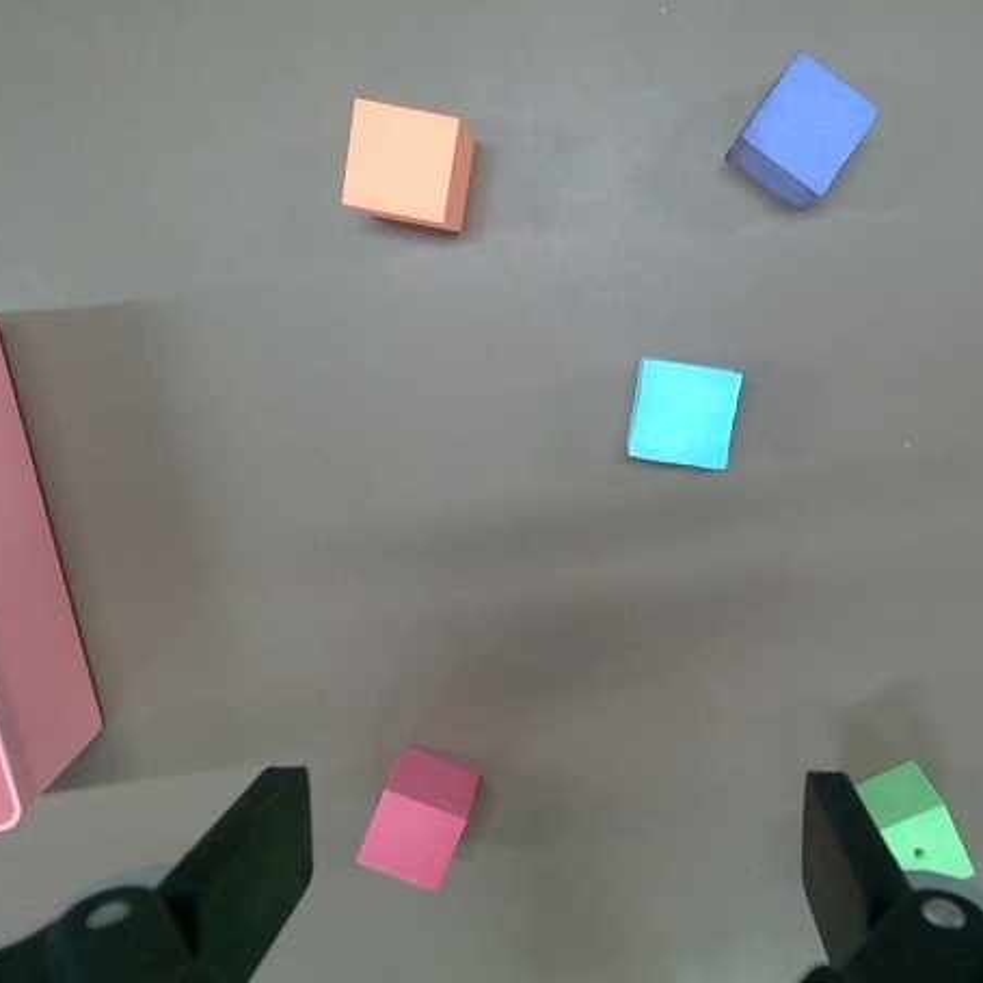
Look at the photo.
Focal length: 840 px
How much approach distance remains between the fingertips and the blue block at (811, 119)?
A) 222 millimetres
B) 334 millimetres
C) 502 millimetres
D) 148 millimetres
B
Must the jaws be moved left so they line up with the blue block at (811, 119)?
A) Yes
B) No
B
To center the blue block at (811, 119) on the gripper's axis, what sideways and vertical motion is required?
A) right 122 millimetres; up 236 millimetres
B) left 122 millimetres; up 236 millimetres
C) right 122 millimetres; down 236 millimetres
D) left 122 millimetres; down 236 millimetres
A
